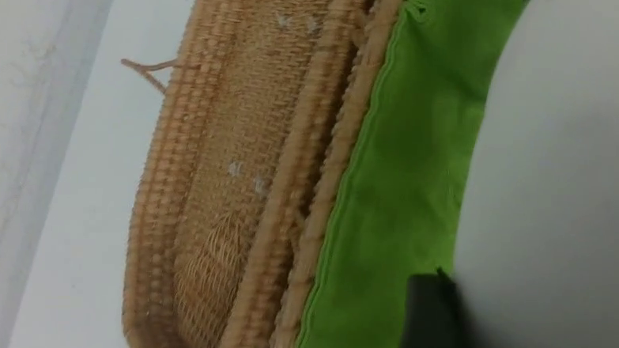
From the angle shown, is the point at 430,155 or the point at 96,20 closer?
the point at 430,155

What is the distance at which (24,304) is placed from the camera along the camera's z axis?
0.546 m

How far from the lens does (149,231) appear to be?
401mm

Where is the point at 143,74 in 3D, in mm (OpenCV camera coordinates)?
(-110, -66, 481)

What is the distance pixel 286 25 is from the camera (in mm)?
333

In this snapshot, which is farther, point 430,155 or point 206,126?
point 206,126

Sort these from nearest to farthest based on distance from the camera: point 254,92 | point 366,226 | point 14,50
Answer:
1. point 366,226
2. point 254,92
3. point 14,50

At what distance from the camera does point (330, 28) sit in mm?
237

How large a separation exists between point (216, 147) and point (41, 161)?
204mm

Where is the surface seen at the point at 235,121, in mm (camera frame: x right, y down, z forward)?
(-37, -26, 359)

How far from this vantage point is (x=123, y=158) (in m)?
0.488

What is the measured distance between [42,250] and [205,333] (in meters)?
0.252

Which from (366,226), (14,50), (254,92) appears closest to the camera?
(366,226)

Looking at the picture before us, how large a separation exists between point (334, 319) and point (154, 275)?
17.7cm

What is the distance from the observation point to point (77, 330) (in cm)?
50.1

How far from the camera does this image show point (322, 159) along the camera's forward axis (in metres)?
0.245

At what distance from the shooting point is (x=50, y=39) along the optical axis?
1.620ft

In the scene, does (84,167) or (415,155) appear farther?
(84,167)

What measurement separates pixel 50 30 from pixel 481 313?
455 mm

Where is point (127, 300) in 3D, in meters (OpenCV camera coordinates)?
(-0.092, 0.065, 0.375)

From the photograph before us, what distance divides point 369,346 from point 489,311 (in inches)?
6.14

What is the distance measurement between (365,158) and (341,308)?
50mm

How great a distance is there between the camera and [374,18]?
22.3cm
